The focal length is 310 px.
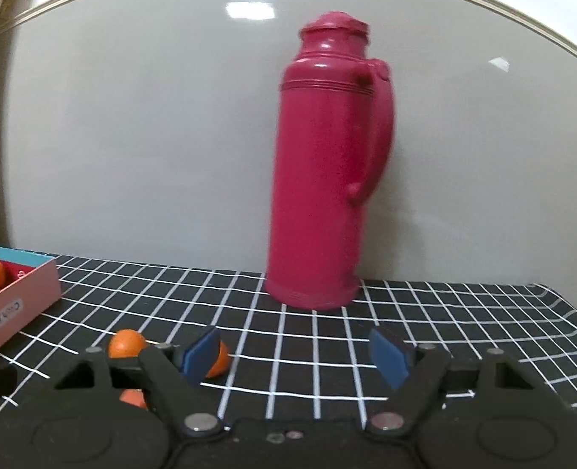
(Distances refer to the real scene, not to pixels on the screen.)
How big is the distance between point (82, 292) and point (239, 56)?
0.42 metres

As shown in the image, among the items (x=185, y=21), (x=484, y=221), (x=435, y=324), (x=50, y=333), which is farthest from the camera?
(x=484, y=221)

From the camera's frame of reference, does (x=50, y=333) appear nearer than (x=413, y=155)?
Yes

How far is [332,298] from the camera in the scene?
0.39m

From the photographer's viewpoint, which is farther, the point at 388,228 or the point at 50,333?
the point at 388,228

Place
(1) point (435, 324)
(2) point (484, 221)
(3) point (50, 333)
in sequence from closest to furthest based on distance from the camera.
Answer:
(3) point (50, 333)
(1) point (435, 324)
(2) point (484, 221)

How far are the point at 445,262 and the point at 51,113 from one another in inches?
31.50

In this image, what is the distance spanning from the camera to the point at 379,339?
11.5 centimetres

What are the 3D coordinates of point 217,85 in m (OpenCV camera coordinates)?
(-0.111, -0.234, 0.449)

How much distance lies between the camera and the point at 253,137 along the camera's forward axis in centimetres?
46.8

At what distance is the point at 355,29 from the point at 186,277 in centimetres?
41.2

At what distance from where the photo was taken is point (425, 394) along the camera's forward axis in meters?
0.06

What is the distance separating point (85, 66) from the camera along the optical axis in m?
0.44

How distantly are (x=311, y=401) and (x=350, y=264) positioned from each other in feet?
0.64

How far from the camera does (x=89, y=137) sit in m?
0.47

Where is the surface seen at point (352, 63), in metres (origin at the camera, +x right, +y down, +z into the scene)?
(0.071, -0.196, 0.319)

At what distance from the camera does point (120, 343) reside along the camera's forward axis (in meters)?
0.24

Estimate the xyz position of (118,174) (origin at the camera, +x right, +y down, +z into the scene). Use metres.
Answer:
(-0.297, -0.108, 0.489)

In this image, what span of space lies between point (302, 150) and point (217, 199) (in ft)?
0.63

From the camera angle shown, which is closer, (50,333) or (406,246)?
(50,333)

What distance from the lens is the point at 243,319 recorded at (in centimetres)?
35.9

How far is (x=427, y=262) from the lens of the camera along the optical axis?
50.4 cm

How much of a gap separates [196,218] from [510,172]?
1.826 ft
